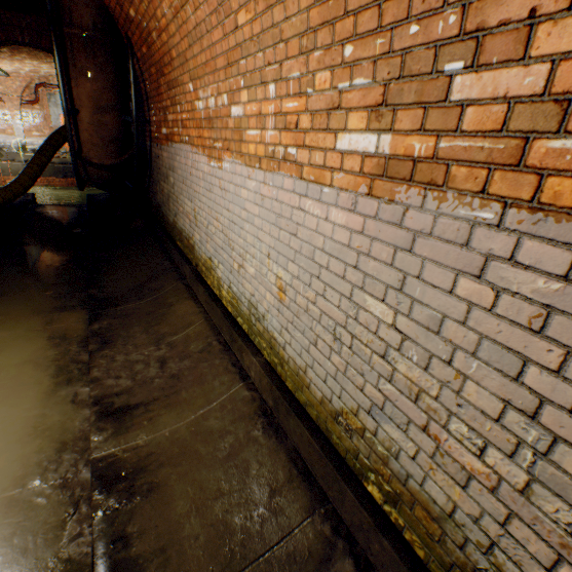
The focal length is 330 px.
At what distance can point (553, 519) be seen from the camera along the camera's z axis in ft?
3.48

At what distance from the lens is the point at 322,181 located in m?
1.91

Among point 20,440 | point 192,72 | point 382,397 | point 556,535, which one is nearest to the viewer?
point 556,535

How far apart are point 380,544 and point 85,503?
205 cm

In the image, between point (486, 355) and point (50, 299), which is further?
point (50, 299)

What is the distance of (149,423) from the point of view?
280 centimetres

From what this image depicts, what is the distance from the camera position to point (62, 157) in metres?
20.7

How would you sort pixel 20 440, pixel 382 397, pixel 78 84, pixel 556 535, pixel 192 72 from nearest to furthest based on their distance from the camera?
pixel 556 535 < pixel 382 397 < pixel 20 440 < pixel 192 72 < pixel 78 84

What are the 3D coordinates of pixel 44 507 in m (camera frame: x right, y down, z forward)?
(-1.71, 1.57, 2.21)

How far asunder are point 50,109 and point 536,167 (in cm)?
2633

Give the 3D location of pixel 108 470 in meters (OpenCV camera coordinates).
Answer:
(-1.34, 1.40, 2.39)

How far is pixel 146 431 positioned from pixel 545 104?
10.3 feet

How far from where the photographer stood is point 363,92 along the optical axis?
5.06 feet

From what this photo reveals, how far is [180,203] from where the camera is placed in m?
5.26

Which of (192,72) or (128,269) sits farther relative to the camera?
(128,269)

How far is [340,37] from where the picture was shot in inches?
62.9

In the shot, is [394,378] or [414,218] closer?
[414,218]

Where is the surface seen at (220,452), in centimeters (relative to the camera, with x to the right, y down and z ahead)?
(-51, 129, 248)

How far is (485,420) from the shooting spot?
1226 millimetres

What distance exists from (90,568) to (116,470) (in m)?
0.58

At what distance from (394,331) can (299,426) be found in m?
1.15

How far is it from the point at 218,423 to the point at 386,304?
1.87 m

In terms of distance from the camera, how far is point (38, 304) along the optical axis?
478 cm
